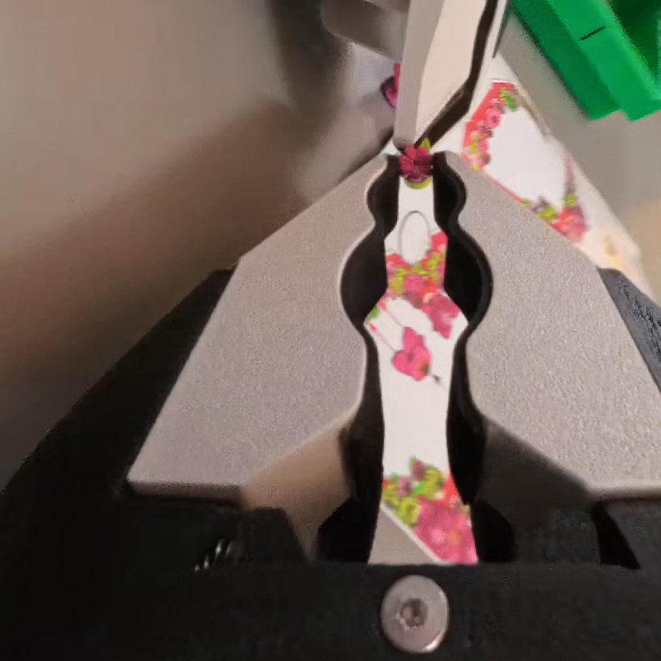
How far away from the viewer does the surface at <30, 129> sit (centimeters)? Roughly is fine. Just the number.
13
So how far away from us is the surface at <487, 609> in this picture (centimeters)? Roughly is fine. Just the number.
5
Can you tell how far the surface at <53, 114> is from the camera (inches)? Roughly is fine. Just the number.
5
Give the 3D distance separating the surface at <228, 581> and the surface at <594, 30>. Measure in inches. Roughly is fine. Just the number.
14
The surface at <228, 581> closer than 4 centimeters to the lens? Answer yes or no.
no
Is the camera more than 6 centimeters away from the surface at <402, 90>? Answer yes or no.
yes
